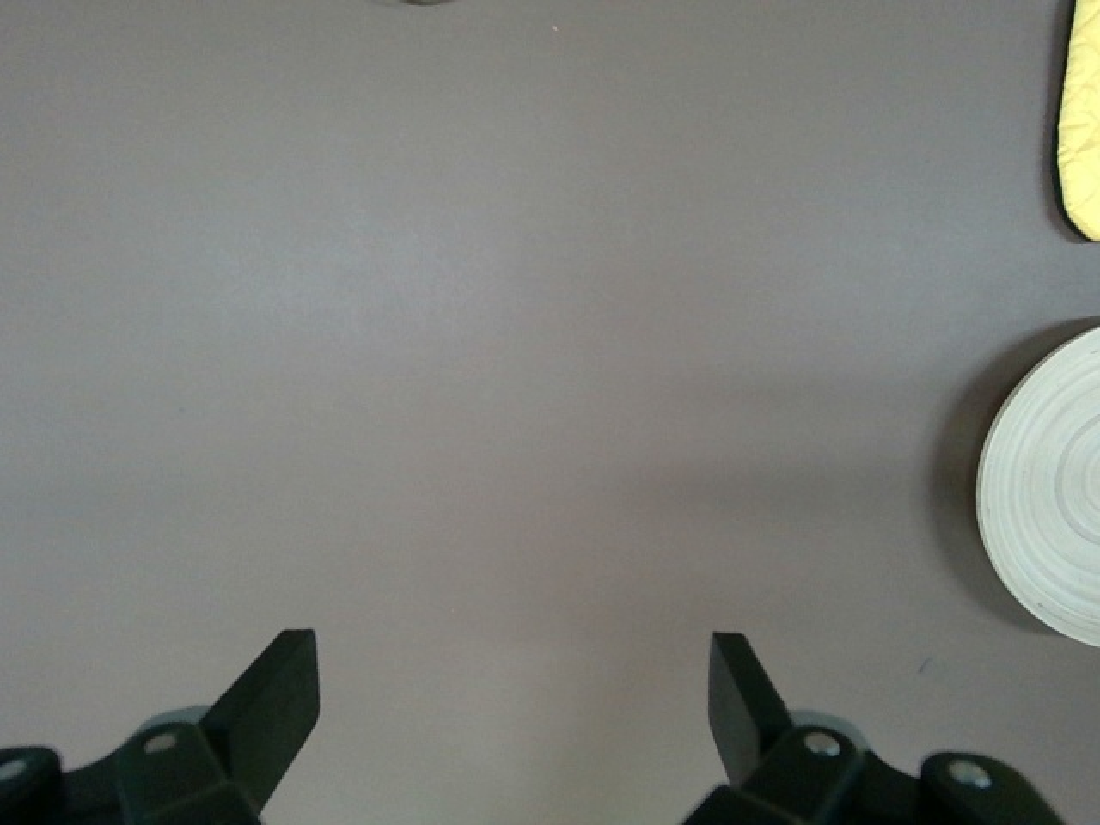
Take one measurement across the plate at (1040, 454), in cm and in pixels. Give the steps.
Actual size ≈ 22.6 cm
Edges: (1038, 365), (1038, 617)
Apparent size = 617 - 365 = 252 px
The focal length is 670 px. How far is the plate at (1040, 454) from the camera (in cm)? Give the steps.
Distance = focal length · actual size / apparent size = 670 · 22.6 / 252 = 60.1 cm
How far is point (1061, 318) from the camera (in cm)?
59.2
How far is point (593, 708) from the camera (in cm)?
65.8
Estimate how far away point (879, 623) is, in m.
0.637
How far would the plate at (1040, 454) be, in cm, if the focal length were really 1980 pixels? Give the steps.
Distance = focal length · actual size / apparent size = 1980 · 22.6 / 252 = 177.6 cm
